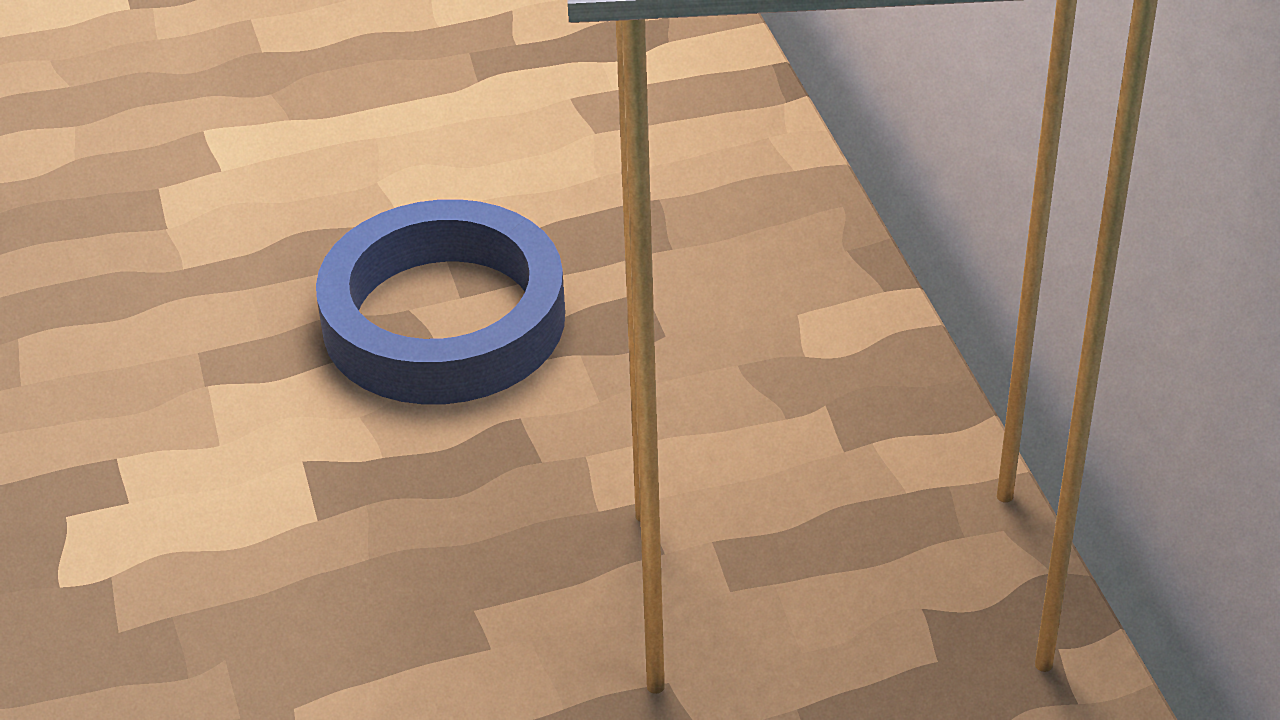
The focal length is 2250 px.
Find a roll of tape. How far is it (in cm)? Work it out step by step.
Location: (449, 358)
Opposite edges: (320, 316), (563, 287)
Size in the image = sqrt((563 - 320)^2 + (316 - 287)^2) = 245 px
Physical size: about 10.2 cm
Distance from the camera = focal length * physical size / size in the image = 2250 * 10.2 / 245 = 93.7 cm
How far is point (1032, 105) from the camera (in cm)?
87.6
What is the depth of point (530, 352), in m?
0.933
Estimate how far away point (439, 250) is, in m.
0.989
